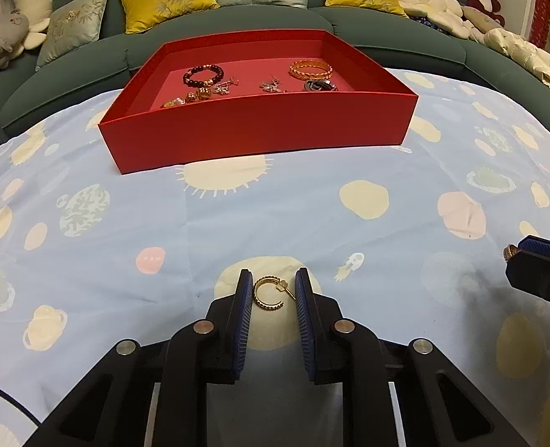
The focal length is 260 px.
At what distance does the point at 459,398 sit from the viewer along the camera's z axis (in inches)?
1.70

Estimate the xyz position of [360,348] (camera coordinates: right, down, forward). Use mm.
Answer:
(25, 37, 67)

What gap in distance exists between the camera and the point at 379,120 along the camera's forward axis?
0.17m

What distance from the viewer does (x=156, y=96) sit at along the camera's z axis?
0.26 metres

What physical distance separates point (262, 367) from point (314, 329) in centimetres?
4.0

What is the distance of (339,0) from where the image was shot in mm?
827

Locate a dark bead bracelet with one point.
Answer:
[203,76]

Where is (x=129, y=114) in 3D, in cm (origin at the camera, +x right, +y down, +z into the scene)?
(-12.9, -9.6, 18.8)

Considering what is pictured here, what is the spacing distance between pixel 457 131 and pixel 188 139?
0.27m

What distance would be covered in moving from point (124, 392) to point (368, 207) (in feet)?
0.51

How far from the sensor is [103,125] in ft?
0.46

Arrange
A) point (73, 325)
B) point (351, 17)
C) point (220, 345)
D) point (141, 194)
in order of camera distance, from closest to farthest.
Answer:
point (220, 345) → point (73, 325) → point (141, 194) → point (351, 17)

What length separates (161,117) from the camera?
0.482 ft

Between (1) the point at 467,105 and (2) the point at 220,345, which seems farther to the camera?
(1) the point at 467,105

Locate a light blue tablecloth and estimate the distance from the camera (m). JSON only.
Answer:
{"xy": [315, 226], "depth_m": 0.149}

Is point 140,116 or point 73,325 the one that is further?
point 140,116

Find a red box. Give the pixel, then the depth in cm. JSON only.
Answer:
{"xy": [258, 130], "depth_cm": 17.0}

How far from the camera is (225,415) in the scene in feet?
0.29

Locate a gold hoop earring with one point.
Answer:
[268, 293]

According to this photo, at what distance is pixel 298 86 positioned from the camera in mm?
266

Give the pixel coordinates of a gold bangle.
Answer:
[311, 68]

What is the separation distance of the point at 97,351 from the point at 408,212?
20.4 centimetres

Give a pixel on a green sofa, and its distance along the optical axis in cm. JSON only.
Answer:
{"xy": [233, 22], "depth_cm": 65.6}
